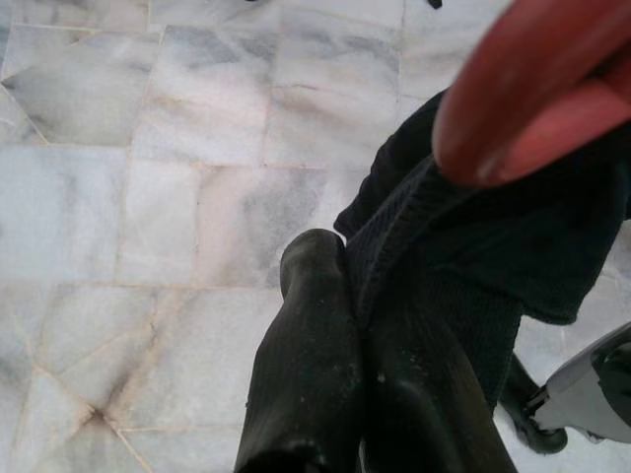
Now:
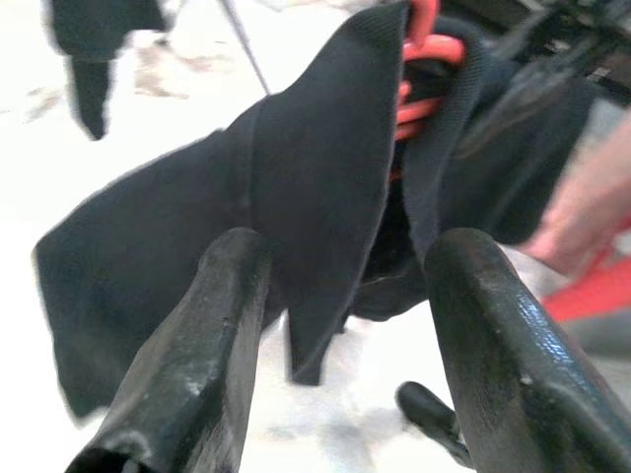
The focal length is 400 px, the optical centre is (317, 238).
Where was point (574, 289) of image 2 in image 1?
out of view
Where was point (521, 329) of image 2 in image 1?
on the gripper
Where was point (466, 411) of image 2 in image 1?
on the gripper
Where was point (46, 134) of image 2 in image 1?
out of view
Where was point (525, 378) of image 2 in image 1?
on the gripper
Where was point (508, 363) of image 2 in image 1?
on the gripper
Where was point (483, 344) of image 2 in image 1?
on the gripper
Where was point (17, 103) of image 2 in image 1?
out of view
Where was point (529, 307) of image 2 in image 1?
on the gripper
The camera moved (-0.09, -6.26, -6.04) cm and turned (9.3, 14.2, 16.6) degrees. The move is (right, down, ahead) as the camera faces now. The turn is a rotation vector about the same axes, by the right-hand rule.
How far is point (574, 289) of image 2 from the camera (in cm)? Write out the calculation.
In image 1: out of view, so can't triangulate
Depth by eye ≈ 84.3 cm
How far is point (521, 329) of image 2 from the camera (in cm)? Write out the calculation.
In image 1: it moves with the camera, so can't triangulate
Depth by eye ≈ 6.1 cm
